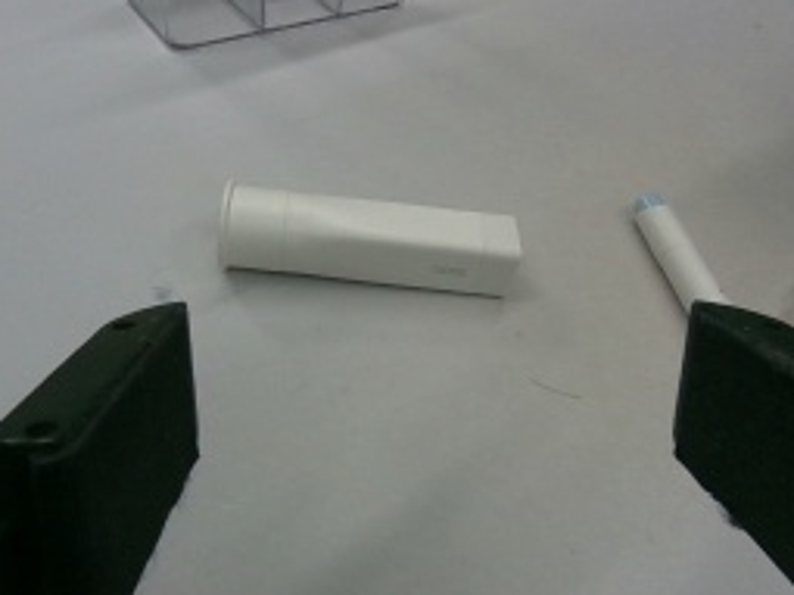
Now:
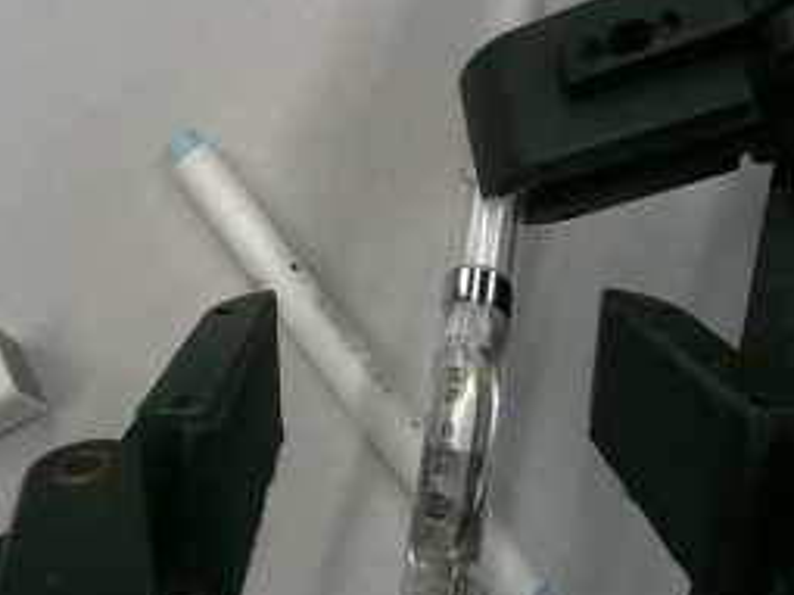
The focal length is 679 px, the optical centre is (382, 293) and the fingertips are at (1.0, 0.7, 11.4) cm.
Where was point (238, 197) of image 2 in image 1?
[684, 238]
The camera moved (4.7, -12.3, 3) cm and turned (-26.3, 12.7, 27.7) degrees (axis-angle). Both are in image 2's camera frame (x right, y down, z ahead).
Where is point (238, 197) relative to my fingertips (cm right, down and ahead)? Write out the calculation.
Match in image 1: (684, 238)
Lens distortion: small
With the camera's turn undone = (684, 238) rotated by (26.3, -12.7, -27.7) degrees = (414, -211)
Shift in y = -211 - 197 = -408 px
Pixels from centre = -211 - 293 = -504 px
Depth = (focal length × move down - pixels from centre × move ahead) / shift = (679 × (-12.3) - (-504) × 3) / (-408) = (-8351.7 - (-1512)) / (-408) = -6839.7 / (-408) = 16.8 cm
Right of the camera = (x - centre x) × depth / focal length = (238 - 382) × 16.8 / 679 = -3.6 cm
Down from the camera = (y - centre y) × depth / focal length = (197 - 293) × 16.8 / 679 = -2.4 cm
Offset = (right, down, depth) - fingertips = (-3.6, -2.4, 16.8) - (1.0, 0.7, 11.4) = (-4.6, -3.1, 5.4) cm
Is that point where the fingertips would close? no
